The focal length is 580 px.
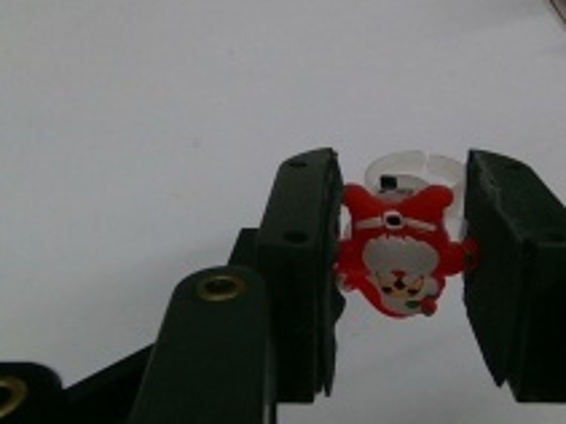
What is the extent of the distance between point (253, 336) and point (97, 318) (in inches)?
4.39

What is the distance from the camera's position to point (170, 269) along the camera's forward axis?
0.173 meters

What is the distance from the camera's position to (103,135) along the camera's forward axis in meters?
0.195

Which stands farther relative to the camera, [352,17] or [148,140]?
[352,17]

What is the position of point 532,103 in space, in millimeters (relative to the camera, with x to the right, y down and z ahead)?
(90, -39, 199)

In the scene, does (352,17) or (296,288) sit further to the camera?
(352,17)

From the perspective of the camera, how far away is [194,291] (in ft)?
0.244

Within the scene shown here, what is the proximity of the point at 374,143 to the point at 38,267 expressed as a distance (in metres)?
0.107

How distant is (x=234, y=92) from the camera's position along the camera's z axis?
20.3cm

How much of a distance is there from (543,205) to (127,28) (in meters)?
0.178

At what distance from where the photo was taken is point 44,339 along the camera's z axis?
164 millimetres

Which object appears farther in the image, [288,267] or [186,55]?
[186,55]

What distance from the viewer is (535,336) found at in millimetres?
77

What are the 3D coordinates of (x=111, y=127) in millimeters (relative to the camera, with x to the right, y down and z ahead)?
(-55, -28, 197)

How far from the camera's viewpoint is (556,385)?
0.261 ft

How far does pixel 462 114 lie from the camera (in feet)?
0.647

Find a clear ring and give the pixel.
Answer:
(401, 253)

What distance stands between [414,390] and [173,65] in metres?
0.135
